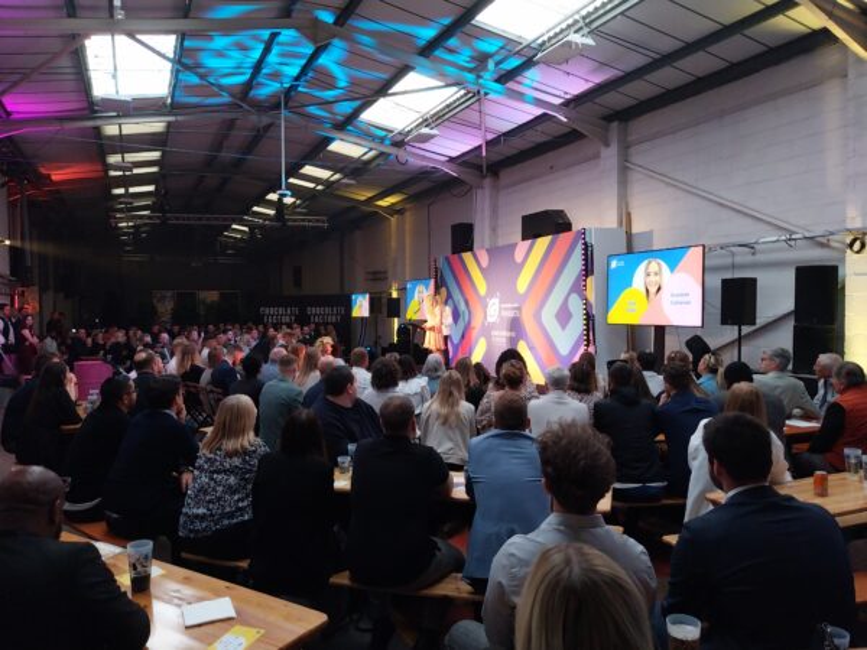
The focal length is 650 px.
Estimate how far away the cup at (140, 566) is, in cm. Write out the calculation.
Edges: (140, 539), (140, 593)
Physical span ≈ 17.3 cm
Apparent span = 593 − 539 = 54 px
Depth = focal length × physical span ÷ apparent span = 650 × 17.3 ÷ 54 = 208.2 cm
